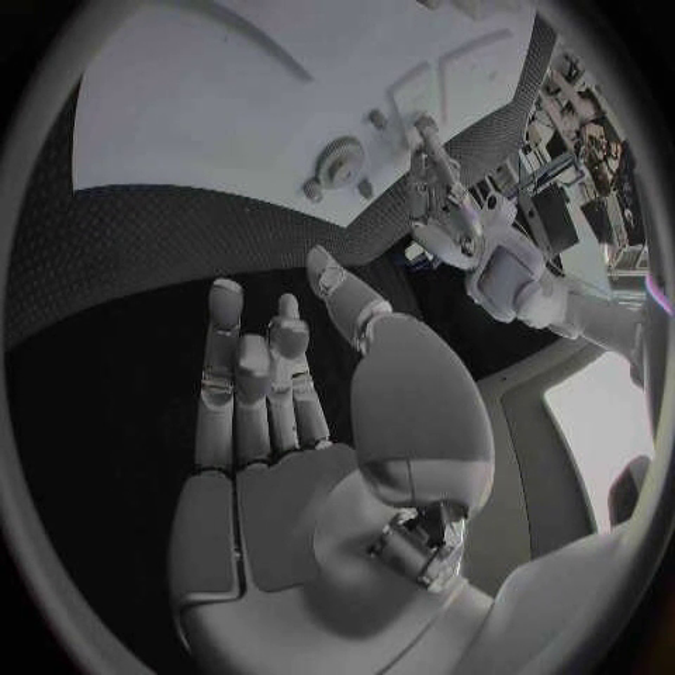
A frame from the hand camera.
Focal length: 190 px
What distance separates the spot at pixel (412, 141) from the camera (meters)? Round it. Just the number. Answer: 0.19
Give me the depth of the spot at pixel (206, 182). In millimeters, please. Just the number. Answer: 121
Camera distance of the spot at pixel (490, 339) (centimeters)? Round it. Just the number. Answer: 233
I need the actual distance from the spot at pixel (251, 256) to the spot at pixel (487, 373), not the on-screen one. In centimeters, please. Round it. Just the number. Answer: 347
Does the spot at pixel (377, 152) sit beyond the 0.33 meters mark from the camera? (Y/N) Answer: N.
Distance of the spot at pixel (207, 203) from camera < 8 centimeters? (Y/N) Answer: N.
